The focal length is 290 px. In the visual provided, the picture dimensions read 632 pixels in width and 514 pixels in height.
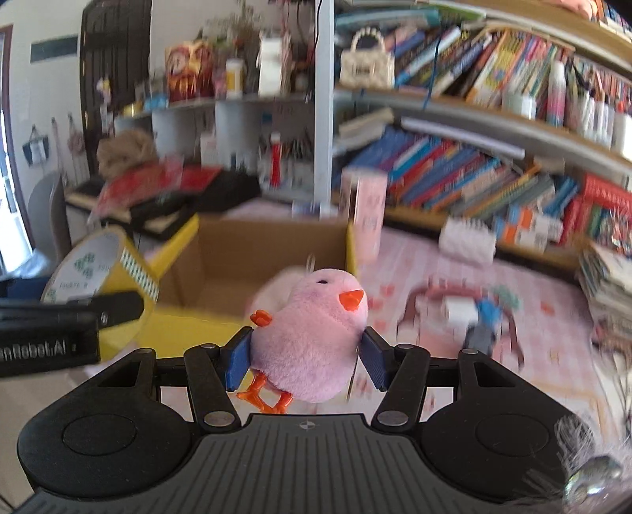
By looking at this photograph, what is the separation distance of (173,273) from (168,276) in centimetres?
1.7

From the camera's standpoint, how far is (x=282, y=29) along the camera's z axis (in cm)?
71.9

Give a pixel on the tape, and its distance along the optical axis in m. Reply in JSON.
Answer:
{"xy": [99, 265], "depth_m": 0.185}

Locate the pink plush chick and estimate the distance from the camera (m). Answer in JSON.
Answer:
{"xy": [306, 339], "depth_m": 0.117}

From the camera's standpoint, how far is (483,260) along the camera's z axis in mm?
524

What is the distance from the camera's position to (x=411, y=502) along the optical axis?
0.033 meters

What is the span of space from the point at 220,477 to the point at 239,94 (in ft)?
3.153

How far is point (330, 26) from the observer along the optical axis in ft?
1.669

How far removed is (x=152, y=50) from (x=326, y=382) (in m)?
1.758

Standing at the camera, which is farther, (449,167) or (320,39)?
(449,167)

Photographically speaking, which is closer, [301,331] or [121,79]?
[301,331]

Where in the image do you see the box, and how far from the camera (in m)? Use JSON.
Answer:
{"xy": [252, 253], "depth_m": 0.449}

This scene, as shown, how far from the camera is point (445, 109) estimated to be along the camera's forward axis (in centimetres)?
59.8

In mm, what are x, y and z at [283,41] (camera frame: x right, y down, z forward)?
(-54, -526, 554)

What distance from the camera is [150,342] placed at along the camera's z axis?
10.69 inches

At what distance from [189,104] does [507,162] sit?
0.990m

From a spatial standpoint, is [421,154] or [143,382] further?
[421,154]

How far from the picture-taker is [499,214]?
1.935 feet

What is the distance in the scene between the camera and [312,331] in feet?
0.392

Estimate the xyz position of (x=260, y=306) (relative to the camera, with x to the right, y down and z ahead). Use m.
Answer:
(-0.056, 0.052, 0.355)
